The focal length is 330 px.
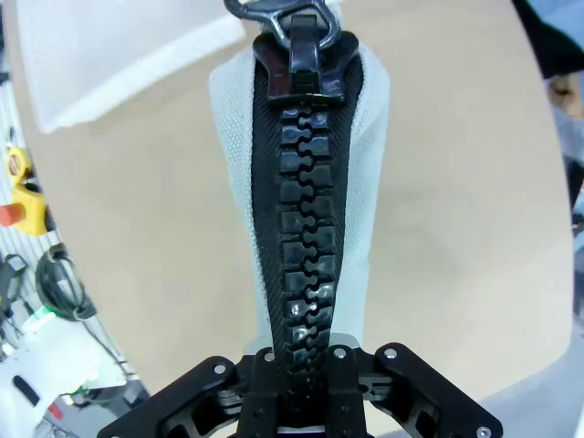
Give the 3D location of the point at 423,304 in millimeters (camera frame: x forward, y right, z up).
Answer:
(337, 144, -86)

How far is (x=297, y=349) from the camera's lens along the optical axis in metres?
0.090

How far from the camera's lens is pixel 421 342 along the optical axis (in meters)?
0.350

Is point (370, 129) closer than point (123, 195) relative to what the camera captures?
Yes

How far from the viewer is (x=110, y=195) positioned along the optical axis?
1.087 ft

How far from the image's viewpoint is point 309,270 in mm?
88

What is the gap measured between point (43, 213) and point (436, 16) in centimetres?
62.5

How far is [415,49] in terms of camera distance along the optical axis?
269mm

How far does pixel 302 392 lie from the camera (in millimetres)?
91

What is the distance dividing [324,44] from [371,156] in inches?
1.55

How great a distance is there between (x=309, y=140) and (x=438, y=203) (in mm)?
261

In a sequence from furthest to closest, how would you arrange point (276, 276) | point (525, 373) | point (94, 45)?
point (525, 373), point (94, 45), point (276, 276)

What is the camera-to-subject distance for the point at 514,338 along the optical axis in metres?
0.342

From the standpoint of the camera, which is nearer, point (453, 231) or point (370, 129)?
point (370, 129)

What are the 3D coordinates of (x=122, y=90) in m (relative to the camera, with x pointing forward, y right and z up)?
(0.263, -0.158, 0.125)

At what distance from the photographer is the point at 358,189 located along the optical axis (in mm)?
105

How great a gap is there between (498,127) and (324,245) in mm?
298

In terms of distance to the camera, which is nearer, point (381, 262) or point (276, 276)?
point (276, 276)

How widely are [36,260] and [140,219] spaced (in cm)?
40.0

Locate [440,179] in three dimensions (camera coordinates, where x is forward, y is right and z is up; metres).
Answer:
(0.301, 0.144, 0.045)

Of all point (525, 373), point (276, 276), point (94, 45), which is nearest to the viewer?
point (276, 276)

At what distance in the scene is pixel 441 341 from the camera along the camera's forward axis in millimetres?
349

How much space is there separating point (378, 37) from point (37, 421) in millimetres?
693
